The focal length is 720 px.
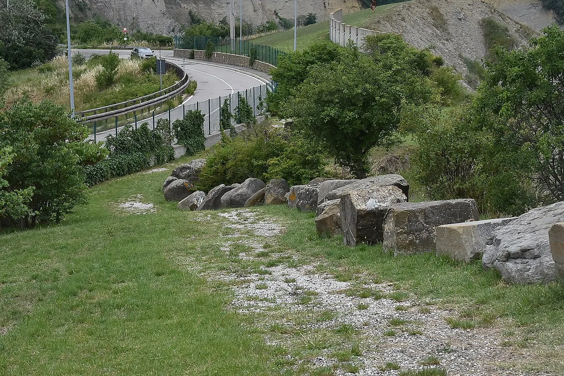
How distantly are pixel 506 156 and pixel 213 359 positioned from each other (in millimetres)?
9862

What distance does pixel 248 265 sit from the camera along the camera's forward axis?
47.3 ft

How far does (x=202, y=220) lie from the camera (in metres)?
20.8

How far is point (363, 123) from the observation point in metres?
22.8

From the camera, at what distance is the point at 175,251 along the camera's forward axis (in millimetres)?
16300

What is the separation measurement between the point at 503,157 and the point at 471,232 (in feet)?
17.9

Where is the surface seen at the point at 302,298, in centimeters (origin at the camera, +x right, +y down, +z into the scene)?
(33, 178, 1164)

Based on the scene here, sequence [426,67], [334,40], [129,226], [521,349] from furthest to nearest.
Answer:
[334,40] → [426,67] → [129,226] → [521,349]

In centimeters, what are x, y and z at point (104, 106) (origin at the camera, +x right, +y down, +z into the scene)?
(-1207, -555, 5004)

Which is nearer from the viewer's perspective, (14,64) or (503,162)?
(503,162)

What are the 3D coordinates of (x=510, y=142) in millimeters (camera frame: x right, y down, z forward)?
(5301, -1055, 16471)

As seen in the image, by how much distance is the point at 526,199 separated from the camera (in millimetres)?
16476

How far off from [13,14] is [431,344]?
74.1 metres

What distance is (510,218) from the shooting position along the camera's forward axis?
38.5 ft

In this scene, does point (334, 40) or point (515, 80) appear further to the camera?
point (334, 40)

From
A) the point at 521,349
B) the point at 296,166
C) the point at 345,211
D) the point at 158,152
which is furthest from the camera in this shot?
the point at 158,152

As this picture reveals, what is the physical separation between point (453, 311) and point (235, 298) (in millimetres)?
3820

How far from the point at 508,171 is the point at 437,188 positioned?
325cm

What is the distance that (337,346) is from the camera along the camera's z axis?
8939mm

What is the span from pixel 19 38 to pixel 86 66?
8542 millimetres

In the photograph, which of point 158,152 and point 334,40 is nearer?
point 158,152

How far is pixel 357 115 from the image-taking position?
22542 millimetres

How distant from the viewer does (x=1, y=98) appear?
81.2 feet
